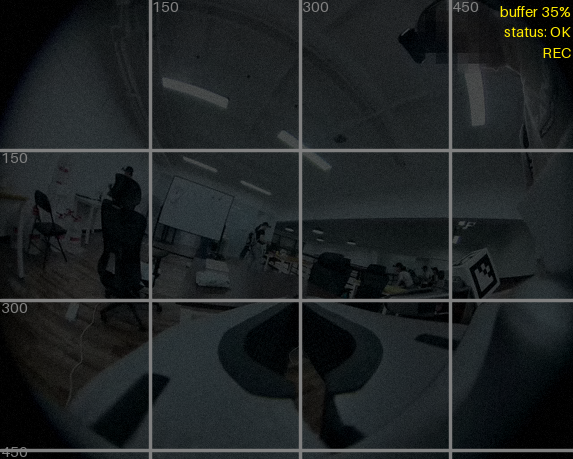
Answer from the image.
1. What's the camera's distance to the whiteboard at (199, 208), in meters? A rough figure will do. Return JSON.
{"estimate_m": 2.2}
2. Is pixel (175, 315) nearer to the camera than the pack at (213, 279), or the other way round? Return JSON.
{"estimate": "pack at (213, 279)"}
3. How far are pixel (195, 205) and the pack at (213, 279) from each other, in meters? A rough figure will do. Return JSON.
{"estimate_m": 2.1}
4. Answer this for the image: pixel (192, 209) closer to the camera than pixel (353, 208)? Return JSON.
{"estimate": true}
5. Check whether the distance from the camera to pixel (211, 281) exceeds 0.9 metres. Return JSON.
{"estimate": false}
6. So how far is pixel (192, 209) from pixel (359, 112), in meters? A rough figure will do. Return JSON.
{"estimate_m": 3.3}
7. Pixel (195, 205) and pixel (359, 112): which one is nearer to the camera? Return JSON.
{"estimate": "pixel (359, 112)"}
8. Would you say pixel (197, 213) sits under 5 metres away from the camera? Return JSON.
{"estimate": true}
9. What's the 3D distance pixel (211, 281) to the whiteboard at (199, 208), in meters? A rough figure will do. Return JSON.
{"estimate_m": 2.1}
